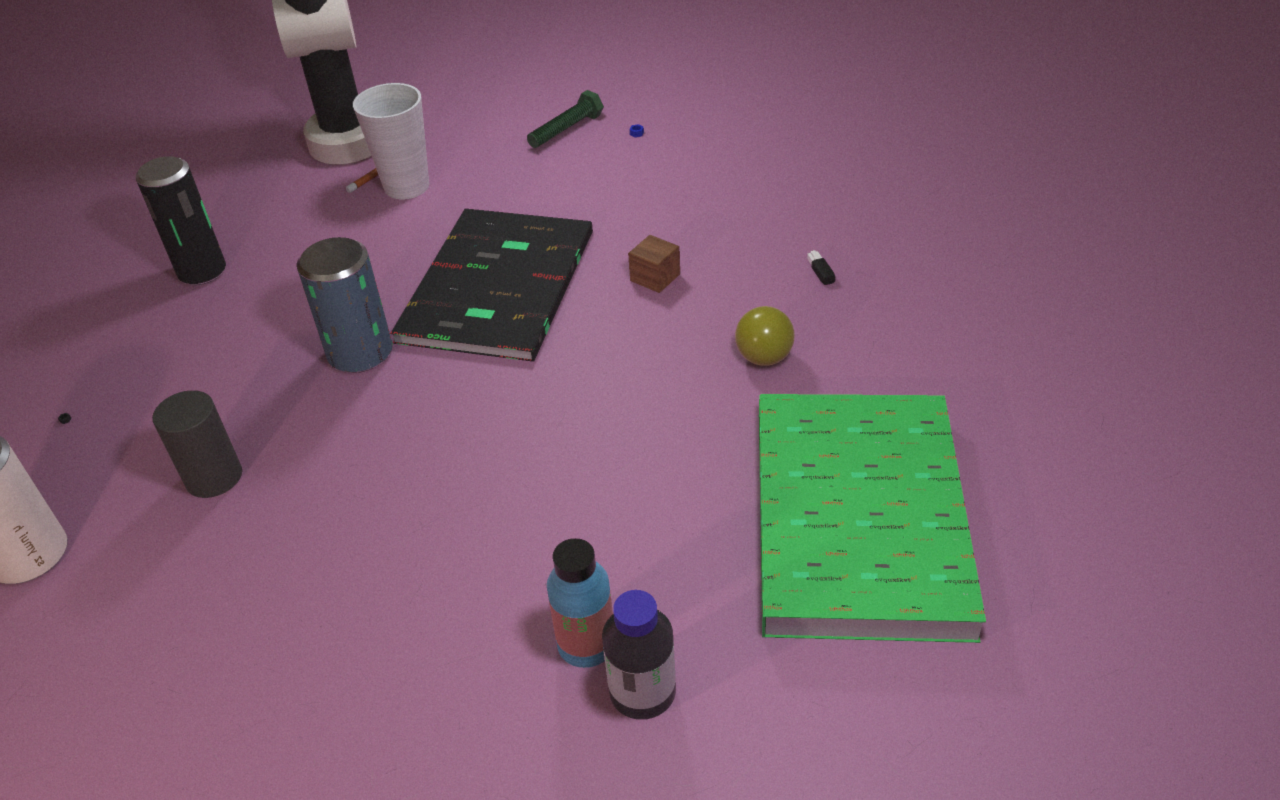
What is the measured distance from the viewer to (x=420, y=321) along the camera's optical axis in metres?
1.15

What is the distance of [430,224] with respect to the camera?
50.89 inches

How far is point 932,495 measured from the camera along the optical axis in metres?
0.93

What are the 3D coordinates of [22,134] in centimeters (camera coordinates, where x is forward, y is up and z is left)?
(148.6, 34.8, 81.0)

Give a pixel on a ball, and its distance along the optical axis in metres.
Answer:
(764,335), 1.056 metres

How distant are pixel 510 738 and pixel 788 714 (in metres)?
0.20

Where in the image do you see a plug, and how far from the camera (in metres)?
(821, 268), 1.180 metres

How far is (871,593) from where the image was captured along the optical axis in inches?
34.10

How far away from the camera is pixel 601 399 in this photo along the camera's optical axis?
1.07 metres

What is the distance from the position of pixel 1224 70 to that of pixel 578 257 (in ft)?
2.90

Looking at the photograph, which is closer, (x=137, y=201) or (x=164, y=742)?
(x=164, y=742)

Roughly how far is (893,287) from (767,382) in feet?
0.64

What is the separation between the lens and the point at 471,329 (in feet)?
3.73

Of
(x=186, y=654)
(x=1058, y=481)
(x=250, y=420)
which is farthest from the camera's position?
(x=250, y=420)

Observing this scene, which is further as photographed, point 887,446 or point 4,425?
point 4,425

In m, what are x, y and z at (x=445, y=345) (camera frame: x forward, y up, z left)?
(1.134, 0.055, 0.195)

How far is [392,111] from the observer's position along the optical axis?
1316 mm

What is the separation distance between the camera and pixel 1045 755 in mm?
795

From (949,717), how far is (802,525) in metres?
0.19
